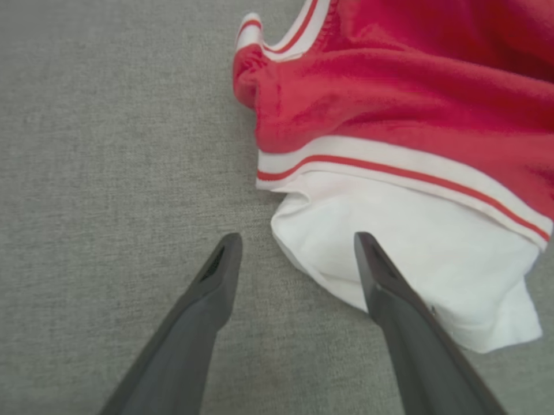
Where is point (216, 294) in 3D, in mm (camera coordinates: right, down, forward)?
(-17, 24, 79)

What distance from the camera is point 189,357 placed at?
6.6cm

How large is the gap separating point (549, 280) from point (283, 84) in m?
0.164

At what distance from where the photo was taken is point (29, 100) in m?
0.148

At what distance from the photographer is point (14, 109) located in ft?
0.481

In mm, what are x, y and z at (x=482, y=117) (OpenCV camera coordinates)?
(102, -45, 131)

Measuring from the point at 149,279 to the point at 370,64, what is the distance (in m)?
0.130

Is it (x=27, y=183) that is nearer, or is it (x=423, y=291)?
(x=423, y=291)

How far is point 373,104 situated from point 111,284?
13.3cm

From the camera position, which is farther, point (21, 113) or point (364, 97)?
point (21, 113)

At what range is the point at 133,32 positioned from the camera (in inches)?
6.51

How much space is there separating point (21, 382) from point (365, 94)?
0.579 ft

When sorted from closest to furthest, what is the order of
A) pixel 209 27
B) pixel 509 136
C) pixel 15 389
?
pixel 15 389, pixel 509 136, pixel 209 27

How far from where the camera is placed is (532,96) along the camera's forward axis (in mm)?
122

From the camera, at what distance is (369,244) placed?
0.092 m

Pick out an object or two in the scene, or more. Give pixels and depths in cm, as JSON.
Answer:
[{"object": "sleeve", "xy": [409, 242], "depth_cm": 11.8}]

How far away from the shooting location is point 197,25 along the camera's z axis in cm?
16.9

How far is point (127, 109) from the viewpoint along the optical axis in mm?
145
